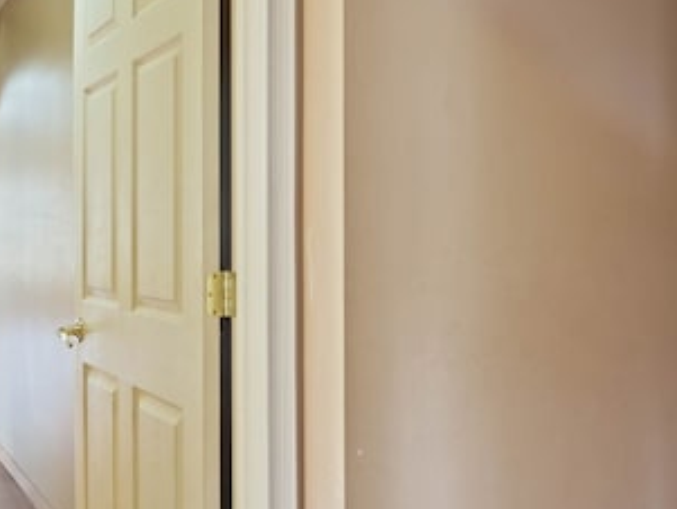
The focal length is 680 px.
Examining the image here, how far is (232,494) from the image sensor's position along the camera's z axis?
4.60ft

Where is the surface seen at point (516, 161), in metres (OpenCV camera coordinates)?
(0.39, -0.20, 1.45)

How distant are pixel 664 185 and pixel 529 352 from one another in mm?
626

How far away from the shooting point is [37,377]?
10.2 ft

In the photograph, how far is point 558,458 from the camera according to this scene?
1530 millimetres

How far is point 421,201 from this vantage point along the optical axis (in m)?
1.33

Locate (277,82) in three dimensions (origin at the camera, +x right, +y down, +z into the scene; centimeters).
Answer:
(-11, -33, 129)

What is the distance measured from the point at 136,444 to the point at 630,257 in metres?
1.32

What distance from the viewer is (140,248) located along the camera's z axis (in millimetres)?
1666

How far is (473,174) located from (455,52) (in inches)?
9.9

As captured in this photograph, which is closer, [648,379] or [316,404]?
[316,404]

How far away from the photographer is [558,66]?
59.5 inches

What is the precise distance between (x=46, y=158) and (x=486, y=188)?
223 cm

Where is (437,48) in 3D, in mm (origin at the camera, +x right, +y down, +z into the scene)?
(201, -414, 1342)

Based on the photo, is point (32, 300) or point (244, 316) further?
point (32, 300)

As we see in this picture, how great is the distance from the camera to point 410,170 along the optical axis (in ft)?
4.31

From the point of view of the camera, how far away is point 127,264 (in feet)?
5.68

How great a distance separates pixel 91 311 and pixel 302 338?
2.89ft

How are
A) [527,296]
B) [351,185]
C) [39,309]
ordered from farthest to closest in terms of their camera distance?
[39,309] → [527,296] → [351,185]

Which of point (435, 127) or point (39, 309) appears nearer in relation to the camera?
point (435, 127)

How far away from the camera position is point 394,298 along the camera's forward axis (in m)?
1.30

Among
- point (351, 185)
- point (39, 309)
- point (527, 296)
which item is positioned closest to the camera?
point (351, 185)

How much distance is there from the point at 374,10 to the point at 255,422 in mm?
815
